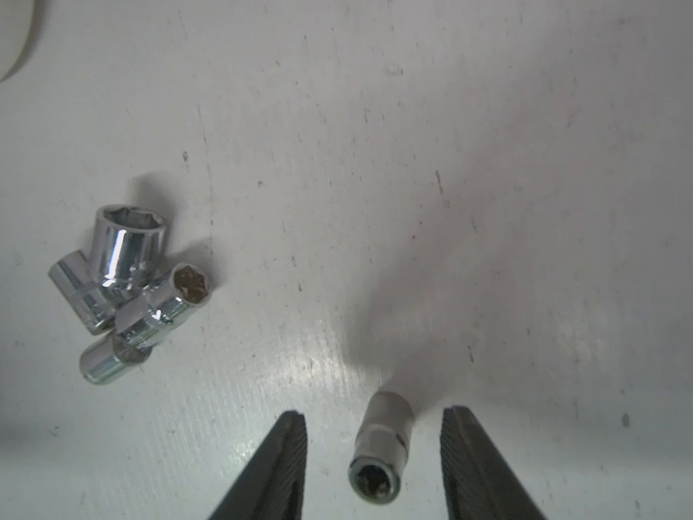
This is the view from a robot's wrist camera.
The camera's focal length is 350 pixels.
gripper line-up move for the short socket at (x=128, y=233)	Left by 0.072 m; up by 0.036 m.
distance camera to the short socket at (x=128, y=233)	0.108 m.
